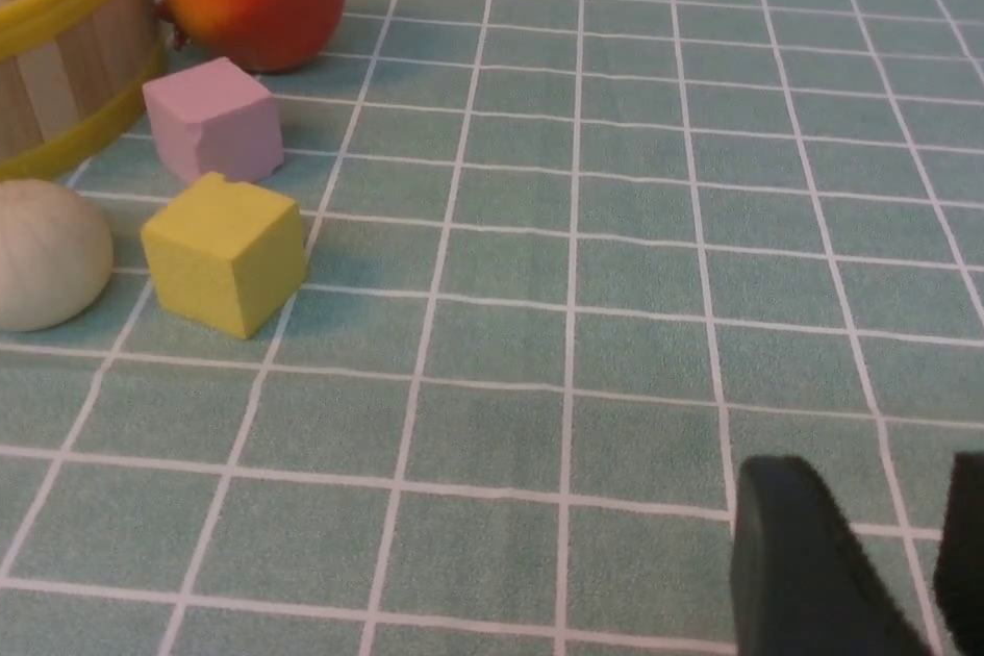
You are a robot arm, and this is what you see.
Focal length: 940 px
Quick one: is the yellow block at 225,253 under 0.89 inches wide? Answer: no
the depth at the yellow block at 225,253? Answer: 11.2 inches
